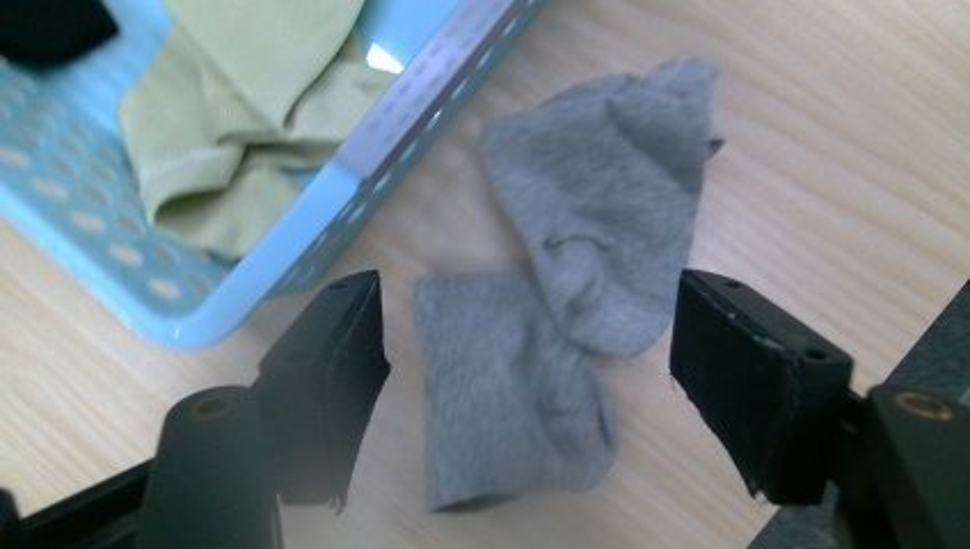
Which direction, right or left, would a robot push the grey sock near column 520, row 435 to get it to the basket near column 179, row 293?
left
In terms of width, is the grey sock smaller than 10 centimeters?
yes
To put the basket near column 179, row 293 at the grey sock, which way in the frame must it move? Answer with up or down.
down
